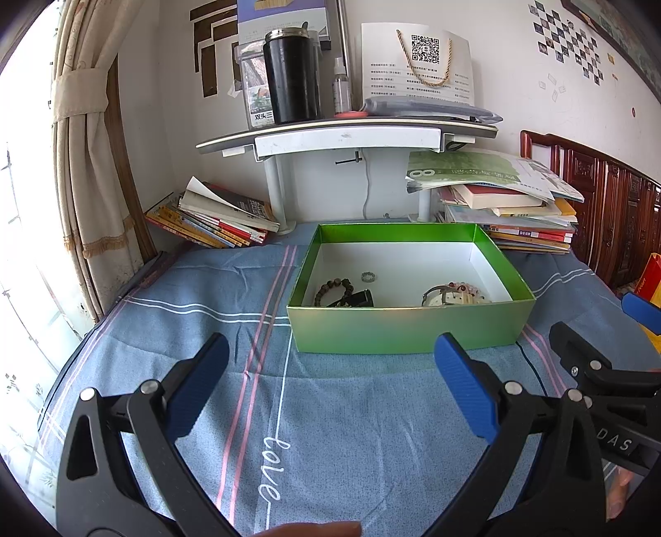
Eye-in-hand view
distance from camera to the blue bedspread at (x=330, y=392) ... 24.0 cm
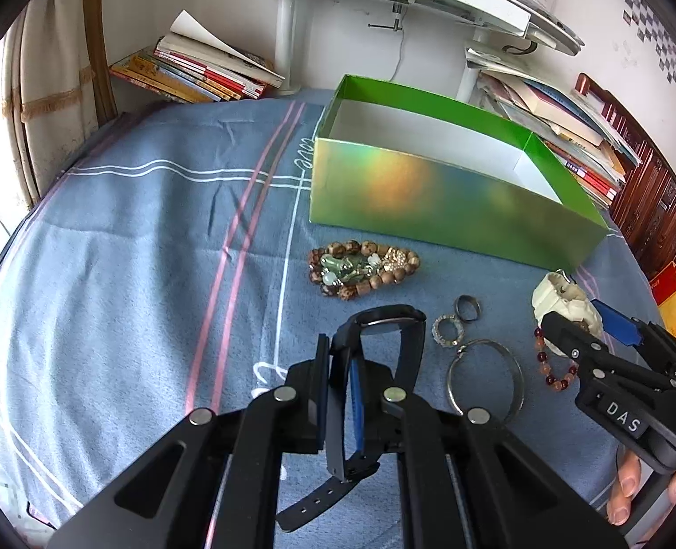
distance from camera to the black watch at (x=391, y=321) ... 11.3 cm
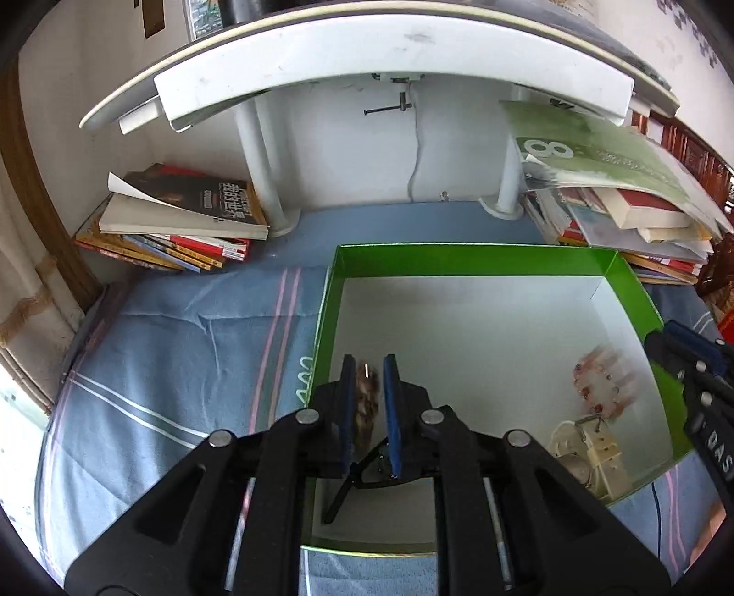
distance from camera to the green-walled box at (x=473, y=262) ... 22.1 cm
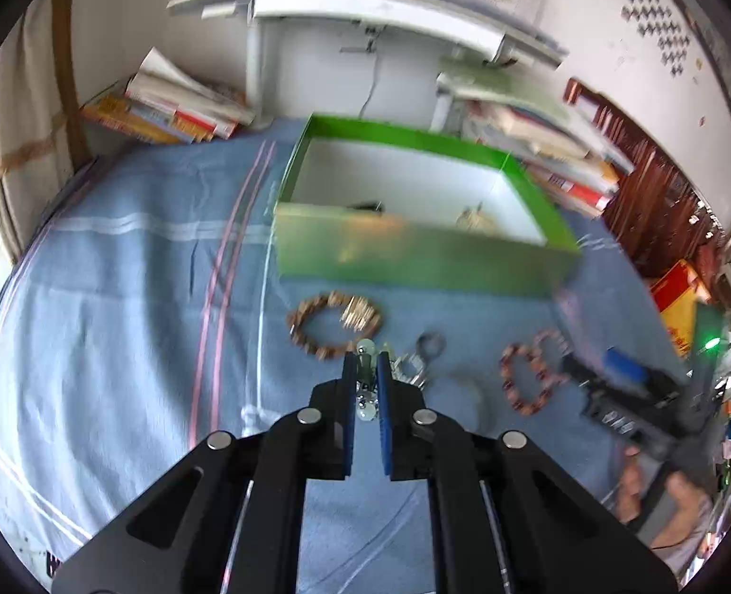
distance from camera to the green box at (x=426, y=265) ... 23.1 cm
